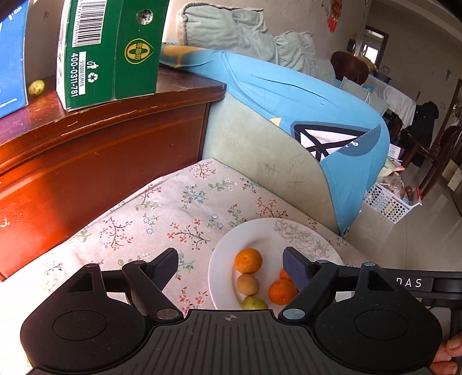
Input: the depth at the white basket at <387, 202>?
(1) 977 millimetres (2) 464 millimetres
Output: 1
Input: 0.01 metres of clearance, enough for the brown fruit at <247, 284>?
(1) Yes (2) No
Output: 2
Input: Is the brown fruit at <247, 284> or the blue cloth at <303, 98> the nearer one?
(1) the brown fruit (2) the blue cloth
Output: 1
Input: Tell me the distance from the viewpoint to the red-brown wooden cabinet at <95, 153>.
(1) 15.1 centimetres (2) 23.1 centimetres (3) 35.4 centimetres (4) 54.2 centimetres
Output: 2
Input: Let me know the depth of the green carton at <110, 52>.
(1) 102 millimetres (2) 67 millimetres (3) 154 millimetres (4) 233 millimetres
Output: 3
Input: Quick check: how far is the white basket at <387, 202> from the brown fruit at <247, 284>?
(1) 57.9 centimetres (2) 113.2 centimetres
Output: 2
